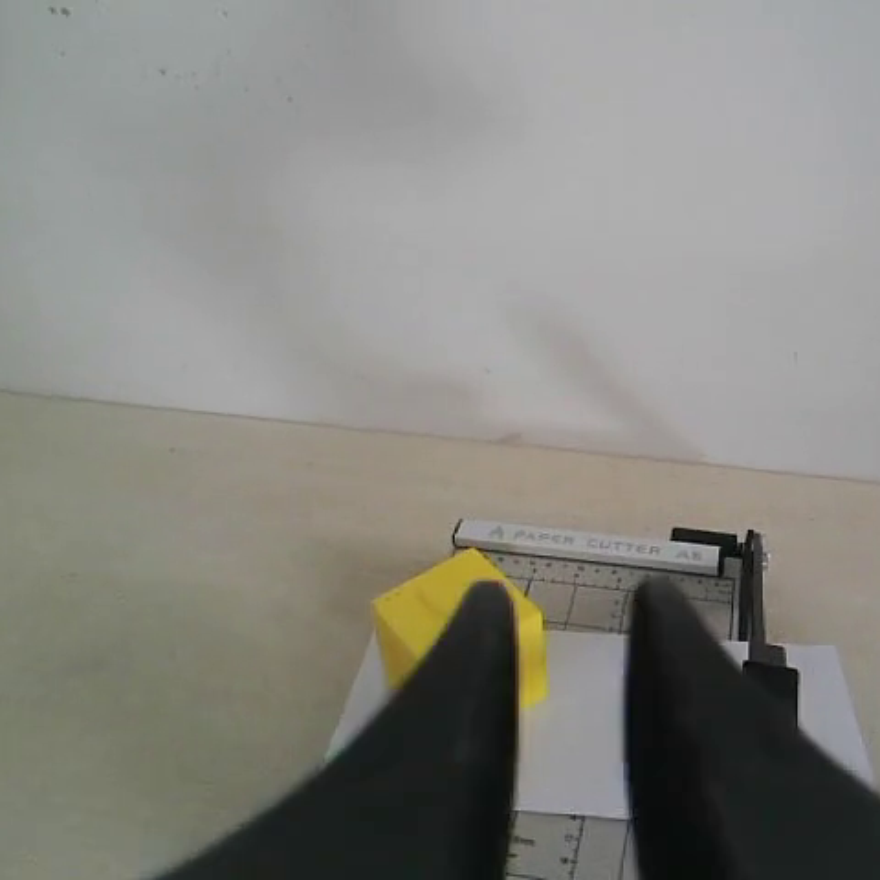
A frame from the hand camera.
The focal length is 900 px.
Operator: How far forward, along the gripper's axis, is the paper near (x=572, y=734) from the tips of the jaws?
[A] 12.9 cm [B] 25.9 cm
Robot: B
